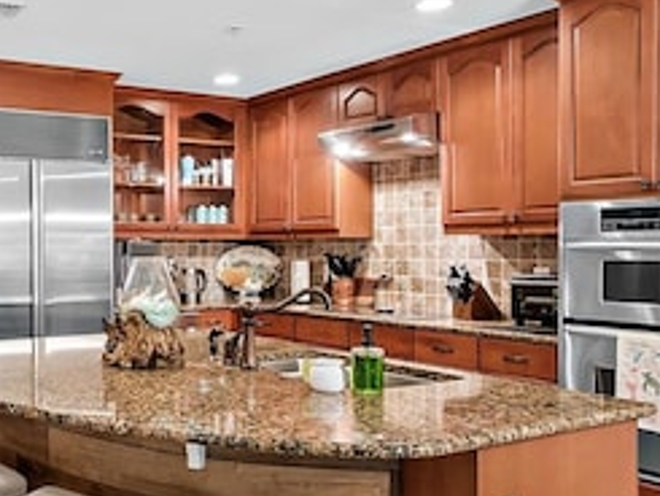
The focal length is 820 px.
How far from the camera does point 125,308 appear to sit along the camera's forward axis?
2.51 metres

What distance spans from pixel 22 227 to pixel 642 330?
312cm

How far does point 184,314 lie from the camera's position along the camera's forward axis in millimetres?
5355

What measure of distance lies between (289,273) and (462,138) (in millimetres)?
1965

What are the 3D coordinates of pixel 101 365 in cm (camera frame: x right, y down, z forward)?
(-73, 37, 251)

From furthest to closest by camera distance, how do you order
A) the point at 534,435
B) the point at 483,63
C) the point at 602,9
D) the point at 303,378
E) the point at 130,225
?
1. the point at 130,225
2. the point at 483,63
3. the point at 602,9
4. the point at 303,378
5. the point at 534,435

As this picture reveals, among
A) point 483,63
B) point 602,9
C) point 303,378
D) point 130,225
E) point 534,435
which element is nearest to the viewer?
point 534,435

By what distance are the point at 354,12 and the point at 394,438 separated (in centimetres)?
273

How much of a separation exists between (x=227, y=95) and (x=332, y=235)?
4.34 feet

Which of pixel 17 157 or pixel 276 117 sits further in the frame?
pixel 276 117

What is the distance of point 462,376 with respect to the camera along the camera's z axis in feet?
8.60

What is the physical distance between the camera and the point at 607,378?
3595 mm

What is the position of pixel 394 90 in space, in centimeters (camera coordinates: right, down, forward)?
(32, -91, 498)

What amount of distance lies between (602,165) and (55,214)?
284 centimetres

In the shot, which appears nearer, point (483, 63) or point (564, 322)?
point (564, 322)

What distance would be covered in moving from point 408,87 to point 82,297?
225 centimetres

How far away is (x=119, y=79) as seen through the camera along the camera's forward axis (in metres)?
5.15

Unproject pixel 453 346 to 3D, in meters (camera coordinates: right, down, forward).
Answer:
(0.55, 0.48, 4.23)

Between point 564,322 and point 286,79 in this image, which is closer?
point 564,322

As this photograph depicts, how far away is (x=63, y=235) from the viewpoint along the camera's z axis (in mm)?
4678

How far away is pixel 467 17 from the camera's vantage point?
4.22 m

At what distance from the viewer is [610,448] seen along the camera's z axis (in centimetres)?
221

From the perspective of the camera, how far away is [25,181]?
14.9 feet
